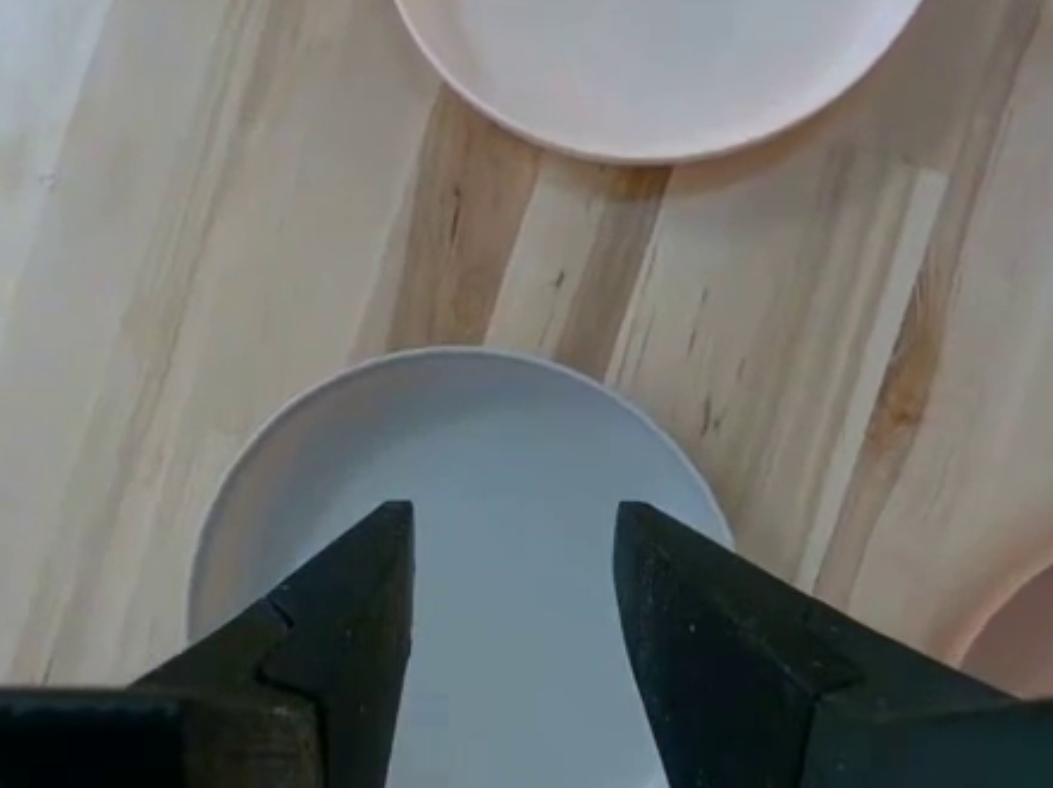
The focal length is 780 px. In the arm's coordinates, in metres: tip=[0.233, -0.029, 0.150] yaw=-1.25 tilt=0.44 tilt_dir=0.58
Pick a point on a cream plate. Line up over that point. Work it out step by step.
Cream plate: at (473, 466)
Where the gripper would land: (541, 493)
Offset right in the picture ≈ -0.023 m
Offset up in the picture ≈ 0.009 m
Picture right, in the arm's axes = (cos(yaw), sin(yaw)) = (cos(-1.25), sin(-1.25)) = (0.315, -0.949)
Picture up, in the arm's axes = (-sin(yaw), cos(yaw)) = (0.949, 0.315)
Move = offset right × picture right + offset up × picture up = -0.023 × (0.315, -0.949) + 0.009 × (0.949, 0.315) = (0.001, 0.025) m
Goal = tip + move = (0.233, -0.029) + (0.001, 0.025) = (0.234, -0.004) m
Distance to move = √(0.001² + 0.025²) = 0.025 m
Lined up already (within 0.02 m)? 0.025 ≥ 0.02, so no
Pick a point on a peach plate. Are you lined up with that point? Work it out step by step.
Peach plate: at (664, 53)
Where the gripper would land: (541, 493)
Offset right in the picture ≈ 0.045 m
Offset up in the picture ≈ 0.152 m
Picture right, in the arm's axes = (cos(yaw), sin(yaw)) = (cos(-1.25), sin(-1.25)) = (0.315, -0.949)
Picture up, in the arm's axes = (-sin(yaw), cos(yaw)) = (0.949, 0.315)
Move = offset right × picture right + offset up × picture up = 0.045 × (0.315, -0.949) + 0.152 × (0.949, 0.315) = (0.158, 0.005) m
Goal = tip + move = (0.233, -0.029) + (0.158, 0.005) = (0.391, -0.024) m
Distance to move = √(0.158² + 0.005²) = 0.158 m
Lined up (within 0.02 m)? 0.158 ≥ 0.02, so no
